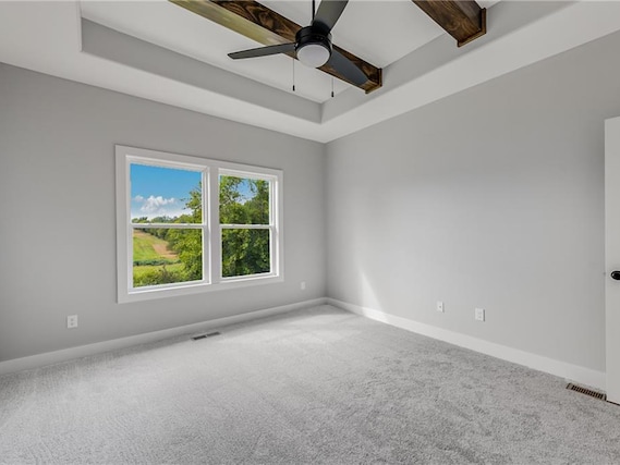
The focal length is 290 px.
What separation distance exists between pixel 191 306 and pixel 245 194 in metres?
1.70

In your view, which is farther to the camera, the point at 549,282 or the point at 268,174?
the point at 268,174

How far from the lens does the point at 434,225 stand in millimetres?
3495

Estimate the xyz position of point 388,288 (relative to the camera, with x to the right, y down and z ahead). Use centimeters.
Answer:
(105, 75, 401)

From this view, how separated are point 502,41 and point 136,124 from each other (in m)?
3.58

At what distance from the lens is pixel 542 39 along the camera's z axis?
2.37 m

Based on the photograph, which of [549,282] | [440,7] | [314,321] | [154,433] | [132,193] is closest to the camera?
[154,433]

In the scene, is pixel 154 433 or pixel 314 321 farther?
pixel 314 321

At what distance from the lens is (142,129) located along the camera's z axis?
3.25 m

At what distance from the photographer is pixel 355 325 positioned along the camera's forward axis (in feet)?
12.9

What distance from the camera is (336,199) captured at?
15.7 ft

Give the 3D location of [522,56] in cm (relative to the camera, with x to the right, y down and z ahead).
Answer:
(183, -152, 258)

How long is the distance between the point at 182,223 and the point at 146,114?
129cm

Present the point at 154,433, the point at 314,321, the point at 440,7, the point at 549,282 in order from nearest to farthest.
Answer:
the point at 154,433 → the point at 440,7 → the point at 549,282 → the point at 314,321

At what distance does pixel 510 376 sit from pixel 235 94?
3859 millimetres

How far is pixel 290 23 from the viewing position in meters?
2.54

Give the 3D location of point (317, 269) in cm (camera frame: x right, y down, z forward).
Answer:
(12, 62, 490)

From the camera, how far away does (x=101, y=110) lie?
3.01 m

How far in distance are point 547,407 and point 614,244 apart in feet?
4.17

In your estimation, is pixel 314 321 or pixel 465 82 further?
pixel 314 321

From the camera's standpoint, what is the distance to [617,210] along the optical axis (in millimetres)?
2174

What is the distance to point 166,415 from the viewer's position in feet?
6.57

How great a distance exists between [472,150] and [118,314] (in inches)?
163
